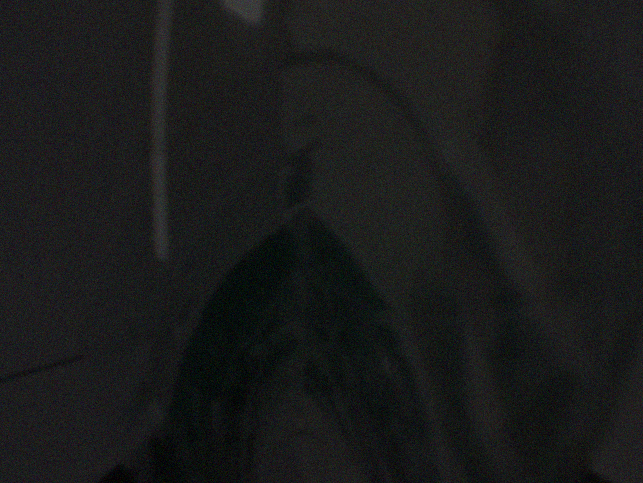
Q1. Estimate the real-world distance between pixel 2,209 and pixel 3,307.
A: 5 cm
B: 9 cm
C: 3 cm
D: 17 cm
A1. A

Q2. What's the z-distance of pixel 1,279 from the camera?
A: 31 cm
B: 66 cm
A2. A

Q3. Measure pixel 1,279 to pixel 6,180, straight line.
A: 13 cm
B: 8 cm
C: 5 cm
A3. C

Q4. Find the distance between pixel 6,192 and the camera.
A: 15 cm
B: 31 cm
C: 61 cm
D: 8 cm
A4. B

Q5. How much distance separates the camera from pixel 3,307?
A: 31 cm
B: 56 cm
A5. A

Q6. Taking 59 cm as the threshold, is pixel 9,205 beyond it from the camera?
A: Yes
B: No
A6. B

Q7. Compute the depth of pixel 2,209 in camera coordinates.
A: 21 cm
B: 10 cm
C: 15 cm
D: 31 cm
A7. D

